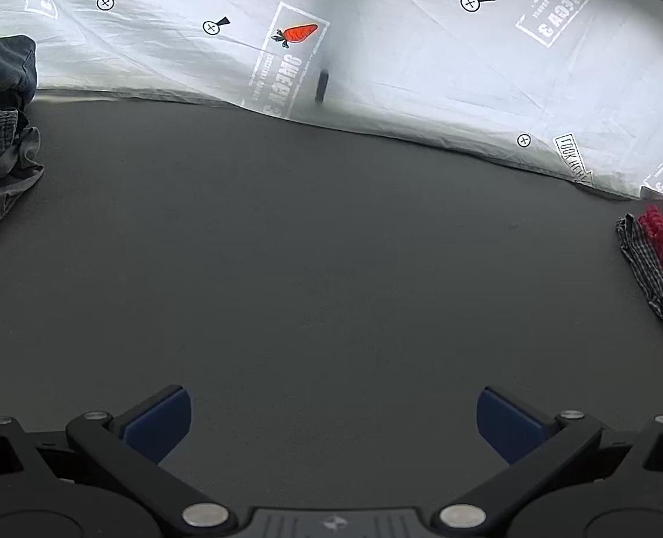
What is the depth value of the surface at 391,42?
61.5cm
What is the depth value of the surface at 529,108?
70.3cm
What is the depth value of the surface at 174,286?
45.1cm
